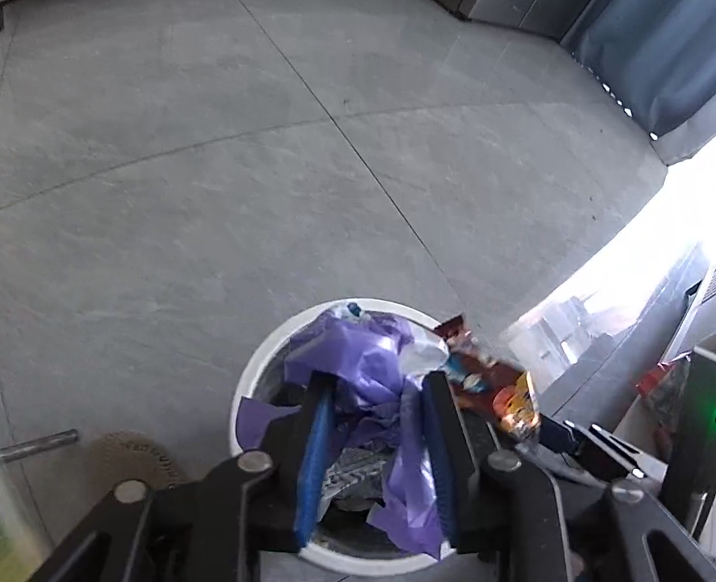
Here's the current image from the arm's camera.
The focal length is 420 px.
[request] If I drew a straight line from the crumpled purple plastic bag at pixel (363, 352) to the white trash bin at pixel (255, 379), how long would it be?
[A] 24 cm
[B] 39 cm
[reply] A
[request] How far does the surface at (135, 107) sit from the metal leg at pixel (39, 443)?
[A] 132 cm
[B] 70 cm
[reply] B
[request] From where this photo was taken, how far away is the white trash bin at pixel (255, 379)?
[A] 70 cm
[B] 32 cm
[reply] B
[request] How far is the surface at (454, 120) from the surface at (606, 227)?
[A] 56 cm
[B] 109 cm
[reply] A
[request] What's the camera's distance to the metal leg at pixel (39, 443)?
[A] 24 cm
[B] 41 cm
[C] 70 cm
[D] 14 cm
[reply] B
[request] farther from camera: the crumpled purple plastic bag at pixel (363, 352) than the surface at (194, 13)?
[A] Yes
[B] No
[reply] B
[request] Say whether the surface at (49, 158) sits closer to the lens than the surface at (454, 120) does.
[A] No
[B] Yes
[reply] B
[request] Of the surface at (39, 120) and the surface at (606, 227), which lies nearer to the camera?
[A] the surface at (39, 120)
[B] the surface at (606, 227)
[reply] A
